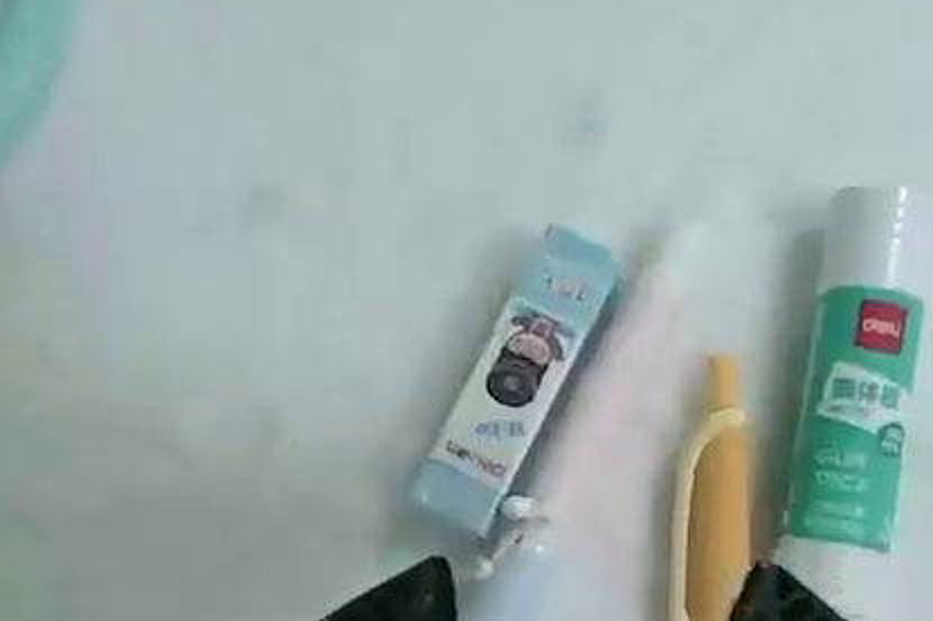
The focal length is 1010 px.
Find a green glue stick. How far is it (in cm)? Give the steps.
Location: (850, 439)
Edge pixels: (802, 398), (910, 409)
Size in the image = √((910 - 802)² + (409 - 398)²) = 109 px
Actual size ≈ 1.9 cm
Distance from the camera = focal length · actual size / size in the image = 1010 · 1.9 / 109 = 17.6 cm
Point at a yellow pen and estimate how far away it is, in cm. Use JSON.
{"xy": [711, 500], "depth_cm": 19.1}
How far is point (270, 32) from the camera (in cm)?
21.2
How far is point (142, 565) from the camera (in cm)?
19.8
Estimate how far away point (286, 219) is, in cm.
20.7
